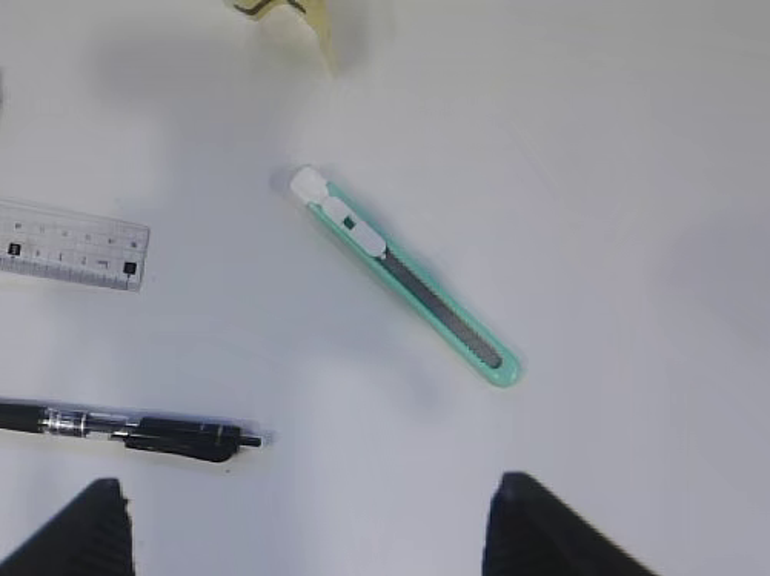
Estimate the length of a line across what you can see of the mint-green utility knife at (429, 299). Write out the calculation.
Actual span ≈ 12.8 cm
Opposite edges: (296, 173), (516, 381)
Apparent span = sqrt((516 - 296)^2 + (381 - 173)^2) = 303 px
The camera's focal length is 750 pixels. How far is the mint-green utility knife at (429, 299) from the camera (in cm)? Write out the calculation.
Distance = focal length * actual span / apparent span = 750 * 12.8 / 303 = 31.7 cm
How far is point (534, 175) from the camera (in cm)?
33.0
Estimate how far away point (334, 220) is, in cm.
32.1
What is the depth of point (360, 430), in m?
0.33
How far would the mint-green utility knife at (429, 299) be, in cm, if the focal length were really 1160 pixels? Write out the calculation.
Distance = focal length * actual span / apparent span = 1160 * 12.8 / 303 = 49.0 cm
